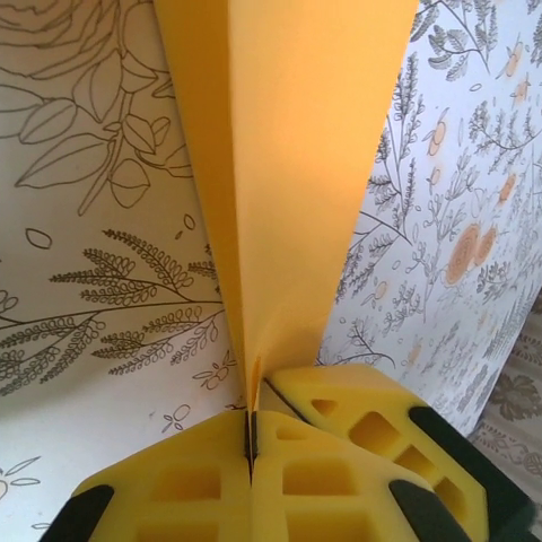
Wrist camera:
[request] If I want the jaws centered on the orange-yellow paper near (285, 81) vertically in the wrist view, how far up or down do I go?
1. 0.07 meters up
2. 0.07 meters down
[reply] 1
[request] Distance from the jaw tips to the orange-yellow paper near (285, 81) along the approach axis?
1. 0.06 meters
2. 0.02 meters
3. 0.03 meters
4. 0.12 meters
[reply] 3
